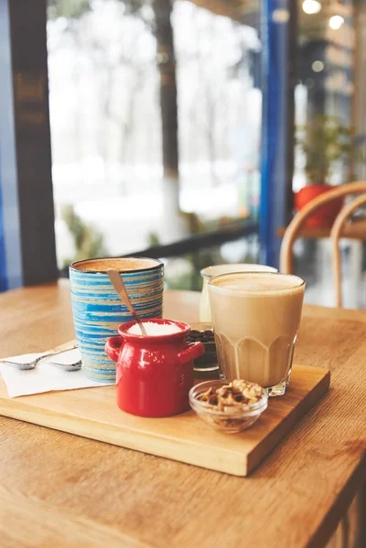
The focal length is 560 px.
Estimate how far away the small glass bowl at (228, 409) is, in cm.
58.3
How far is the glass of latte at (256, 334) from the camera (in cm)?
68.8
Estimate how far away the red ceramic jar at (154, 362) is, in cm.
63.5
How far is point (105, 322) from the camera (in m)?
0.744
